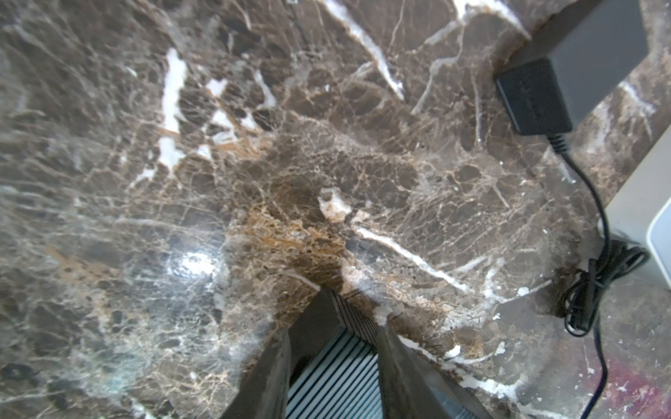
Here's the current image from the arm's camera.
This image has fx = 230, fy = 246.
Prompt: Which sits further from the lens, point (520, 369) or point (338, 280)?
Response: Point (520, 369)

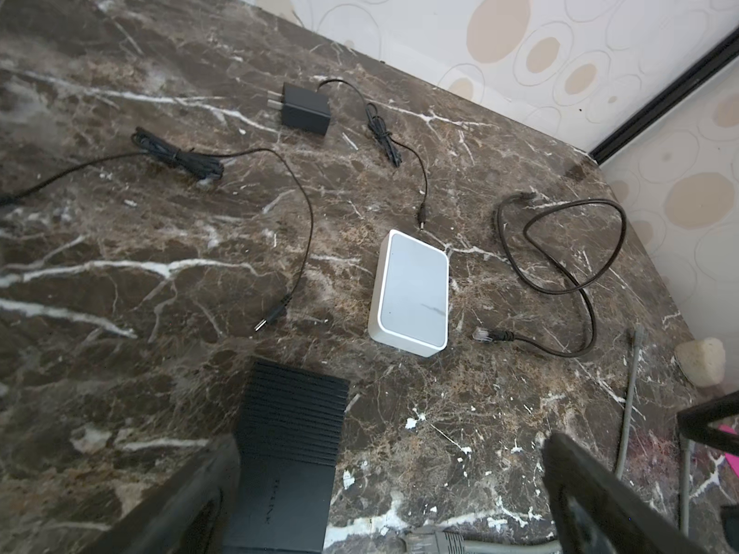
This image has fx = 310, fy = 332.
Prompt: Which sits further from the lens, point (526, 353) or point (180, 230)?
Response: Point (526, 353)

